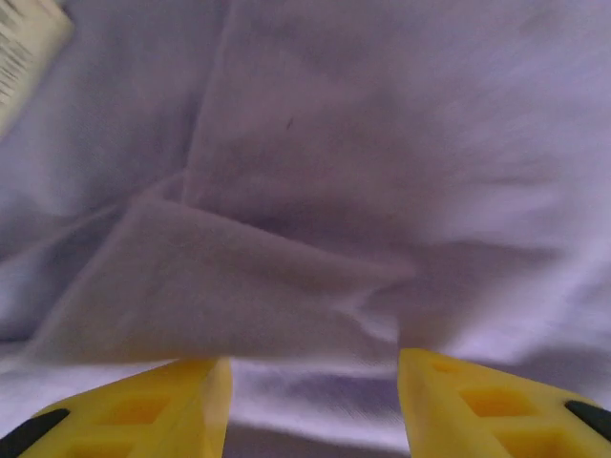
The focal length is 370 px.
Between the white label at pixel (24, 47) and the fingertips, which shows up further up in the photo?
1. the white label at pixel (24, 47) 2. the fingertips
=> 1.
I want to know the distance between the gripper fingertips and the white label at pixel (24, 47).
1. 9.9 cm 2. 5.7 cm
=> 1.
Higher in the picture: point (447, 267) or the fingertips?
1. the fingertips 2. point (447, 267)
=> 2.
